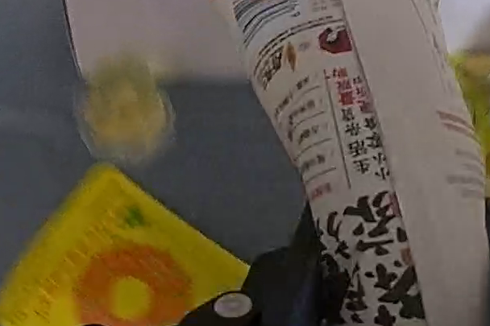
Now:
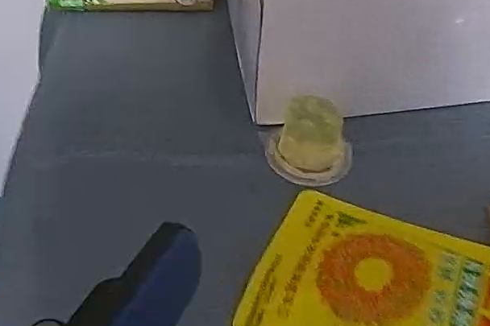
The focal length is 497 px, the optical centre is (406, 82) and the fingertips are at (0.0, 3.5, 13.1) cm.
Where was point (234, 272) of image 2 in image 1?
[8, 249]
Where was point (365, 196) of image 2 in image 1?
[169, 188]
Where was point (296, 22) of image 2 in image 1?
out of view
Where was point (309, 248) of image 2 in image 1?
[81, 245]
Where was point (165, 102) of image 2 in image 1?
[2, 41]
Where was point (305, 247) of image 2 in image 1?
[77, 243]
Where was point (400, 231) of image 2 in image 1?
[177, 247]
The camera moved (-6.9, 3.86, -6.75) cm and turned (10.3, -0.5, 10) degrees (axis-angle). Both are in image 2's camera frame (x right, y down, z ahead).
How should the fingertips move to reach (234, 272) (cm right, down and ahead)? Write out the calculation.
Same point in image 1: (8, 249)
Lens distortion: too large to triangulate
Depth ≈ 19.8 cm
Right of the camera ≈ -7.5 cm
Down from the camera ≈ 8.4 cm
From the fingertips = (right, down, depth) − fingertips = (-7.5, 8.4, 19.8) − (0.0, 3.5, 13.1) = (-7.5, 4.9, 6.7) cm
Would closing now pinch that exact spot? no
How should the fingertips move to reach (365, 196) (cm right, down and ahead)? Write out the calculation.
Same point in image 1: (169, 188)
Lens distortion: too large to triangulate
Depth ≈ 25.1 cm
Right of the camera = (x − centre x) × depth ÷ focal length = (365 − 406) × 25.1 ÷ 497 = -2.1 cm
Down from the camera = (y − centre y) × depth ÷ focal length = (196 − 82) × 25.1 ÷ 497 = 5.8 cm
From the fingertips = (right, down, depth) − fingertips = (-2.1, 5.8, 25.1) − (0.0, 3.5, 13.1) = (-2.1, 2.3, 12.0) cm
Would closing now pinch that exact spot? no
